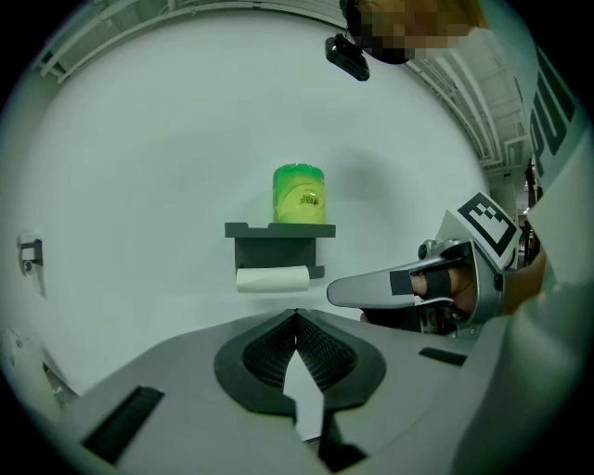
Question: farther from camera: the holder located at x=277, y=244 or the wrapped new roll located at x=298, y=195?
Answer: holder

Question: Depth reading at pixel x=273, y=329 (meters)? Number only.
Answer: 0.075

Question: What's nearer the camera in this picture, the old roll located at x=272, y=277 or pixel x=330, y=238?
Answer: old roll located at x=272, y=277

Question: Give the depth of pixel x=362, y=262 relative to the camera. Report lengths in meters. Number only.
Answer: 0.339

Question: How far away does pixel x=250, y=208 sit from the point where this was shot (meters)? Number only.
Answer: 0.266

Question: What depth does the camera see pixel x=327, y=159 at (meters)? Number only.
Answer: 0.304

